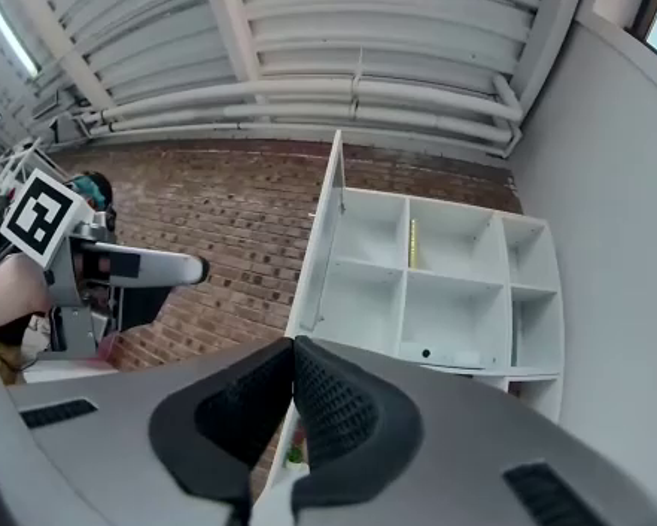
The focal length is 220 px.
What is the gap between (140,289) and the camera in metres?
0.173

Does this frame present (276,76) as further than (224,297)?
Yes

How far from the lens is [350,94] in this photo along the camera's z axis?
3.699 feet

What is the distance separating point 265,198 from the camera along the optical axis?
1.440 m

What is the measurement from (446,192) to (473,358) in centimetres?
104.0

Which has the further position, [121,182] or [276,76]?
[121,182]

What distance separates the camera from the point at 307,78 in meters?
1.379

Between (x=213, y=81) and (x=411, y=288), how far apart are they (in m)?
2.377

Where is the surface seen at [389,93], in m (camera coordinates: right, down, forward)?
(0.391, -0.962, 1.074)

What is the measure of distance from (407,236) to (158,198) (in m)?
1.917

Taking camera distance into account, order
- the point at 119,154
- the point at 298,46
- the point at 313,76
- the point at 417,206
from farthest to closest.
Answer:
1. the point at 119,154
2. the point at 313,76
3. the point at 298,46
4. the point at 417,206

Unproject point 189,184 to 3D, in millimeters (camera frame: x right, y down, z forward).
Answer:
(-1143, -629, 1554)

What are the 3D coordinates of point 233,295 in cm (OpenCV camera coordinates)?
(-54.3, 20.3, 123.3)

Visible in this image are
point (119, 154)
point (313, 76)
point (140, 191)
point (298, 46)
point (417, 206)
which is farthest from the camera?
point (119, 154)

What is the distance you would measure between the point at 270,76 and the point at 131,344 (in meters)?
2.284

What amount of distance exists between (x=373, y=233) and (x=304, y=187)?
0.590m

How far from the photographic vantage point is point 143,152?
180.0cm

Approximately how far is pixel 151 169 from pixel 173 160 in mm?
284

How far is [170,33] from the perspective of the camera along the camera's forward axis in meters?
1.024

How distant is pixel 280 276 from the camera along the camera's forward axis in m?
1.256

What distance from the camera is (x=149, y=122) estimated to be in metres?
1.527

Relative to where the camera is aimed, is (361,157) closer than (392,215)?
No

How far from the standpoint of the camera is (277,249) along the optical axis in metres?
1.308
